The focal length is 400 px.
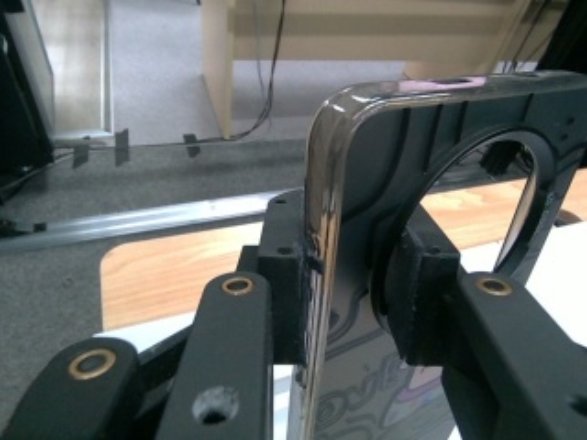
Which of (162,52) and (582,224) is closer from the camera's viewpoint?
(582,224)

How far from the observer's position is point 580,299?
0.393m

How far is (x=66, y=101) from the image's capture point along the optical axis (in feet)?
5.720

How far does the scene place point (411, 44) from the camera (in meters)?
1.575

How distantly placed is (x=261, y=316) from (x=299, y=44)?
1.486 m

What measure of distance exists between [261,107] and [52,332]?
44.42 inches

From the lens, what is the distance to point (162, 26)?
8.008 ft

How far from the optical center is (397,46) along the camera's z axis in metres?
1.560

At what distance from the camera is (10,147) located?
127.7 centimetres

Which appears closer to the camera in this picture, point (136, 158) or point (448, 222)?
point (448, 222)

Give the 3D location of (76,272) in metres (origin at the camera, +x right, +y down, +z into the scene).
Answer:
(-0.616, 0.148, 1.132)

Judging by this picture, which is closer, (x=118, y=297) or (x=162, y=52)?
(x=118, y=297)

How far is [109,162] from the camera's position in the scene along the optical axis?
1.492 m

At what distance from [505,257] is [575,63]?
1589mm

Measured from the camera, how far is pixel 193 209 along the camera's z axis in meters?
1.345

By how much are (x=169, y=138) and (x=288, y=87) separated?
73.2cm

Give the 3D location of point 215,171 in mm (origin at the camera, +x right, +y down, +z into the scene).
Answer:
(-298, -186, 1530)

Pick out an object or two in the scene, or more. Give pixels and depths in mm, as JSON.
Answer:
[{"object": "case", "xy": [450, 110], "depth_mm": 77}]
